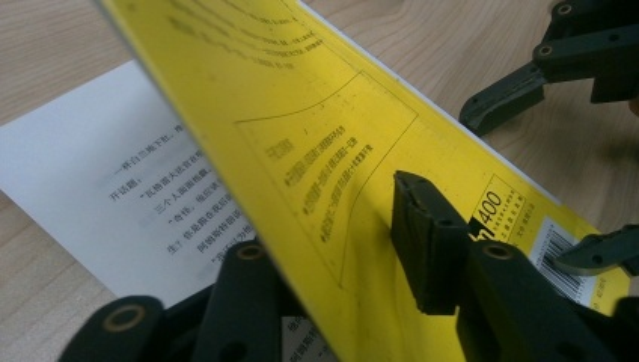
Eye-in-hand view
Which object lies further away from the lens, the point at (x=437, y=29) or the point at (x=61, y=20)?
The point at (x=437, y=29).
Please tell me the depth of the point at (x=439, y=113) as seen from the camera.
Approximately 17.2 centimetres.
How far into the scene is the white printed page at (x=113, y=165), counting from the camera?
Approximately 12.5 centimetres.
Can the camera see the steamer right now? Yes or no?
No.
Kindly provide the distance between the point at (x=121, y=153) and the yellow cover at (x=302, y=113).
Approximately 7.3 centimetres.
